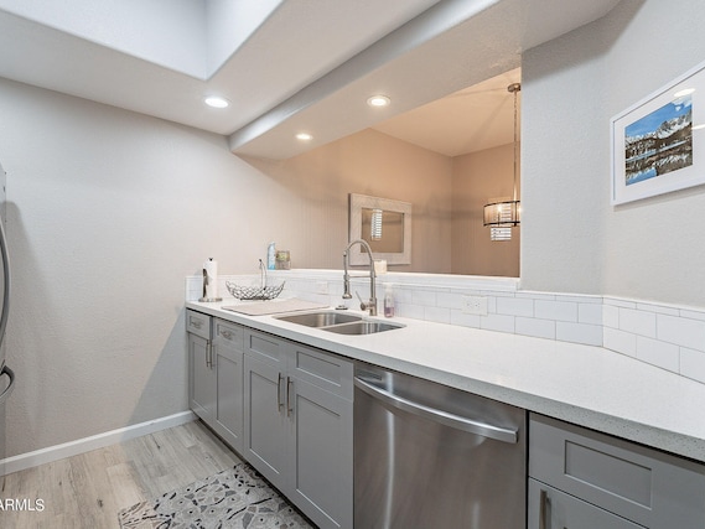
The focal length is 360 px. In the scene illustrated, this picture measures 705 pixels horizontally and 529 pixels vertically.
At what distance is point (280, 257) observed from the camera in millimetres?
3311

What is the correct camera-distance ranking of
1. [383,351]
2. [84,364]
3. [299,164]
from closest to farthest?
1. [383,351]
2. [84,364]
3. [299,164]

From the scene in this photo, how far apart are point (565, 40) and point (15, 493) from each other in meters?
3.53

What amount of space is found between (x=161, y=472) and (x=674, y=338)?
2.59 meters

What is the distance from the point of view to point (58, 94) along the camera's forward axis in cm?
231

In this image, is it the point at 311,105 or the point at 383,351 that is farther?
the point at 311,105

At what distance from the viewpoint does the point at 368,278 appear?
230cm

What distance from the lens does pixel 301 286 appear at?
9.53 feet

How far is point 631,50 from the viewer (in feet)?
4.05

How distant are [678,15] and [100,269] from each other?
3.14 meters

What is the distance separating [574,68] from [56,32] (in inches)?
92.1

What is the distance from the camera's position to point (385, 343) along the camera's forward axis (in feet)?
4.64

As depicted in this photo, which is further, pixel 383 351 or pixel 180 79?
pixel 180 79

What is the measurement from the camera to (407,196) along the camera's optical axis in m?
4.54

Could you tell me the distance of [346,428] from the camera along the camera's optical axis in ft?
4.63

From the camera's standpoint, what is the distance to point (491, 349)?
1320 mm

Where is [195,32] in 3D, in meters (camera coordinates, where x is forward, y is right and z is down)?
(2.09, -0.92, -1.36)

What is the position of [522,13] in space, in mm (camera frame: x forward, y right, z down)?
(1366, 648, -960)

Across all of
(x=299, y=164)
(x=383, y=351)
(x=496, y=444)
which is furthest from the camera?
(x=299, y=164)

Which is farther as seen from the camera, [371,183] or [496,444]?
[371,183]

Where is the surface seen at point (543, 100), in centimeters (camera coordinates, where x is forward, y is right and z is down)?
(156, 83, -71)

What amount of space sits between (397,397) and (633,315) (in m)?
0.84

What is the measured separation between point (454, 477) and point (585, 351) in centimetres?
69
